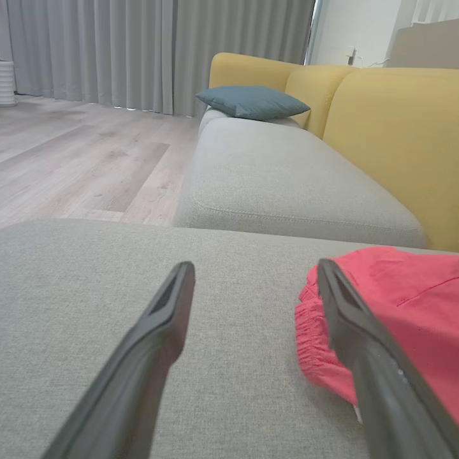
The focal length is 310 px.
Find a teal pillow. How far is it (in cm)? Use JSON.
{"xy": [252, 102], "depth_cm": 160.4}
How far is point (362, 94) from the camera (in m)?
1.20
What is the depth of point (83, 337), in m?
0.25
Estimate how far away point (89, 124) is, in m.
2.50
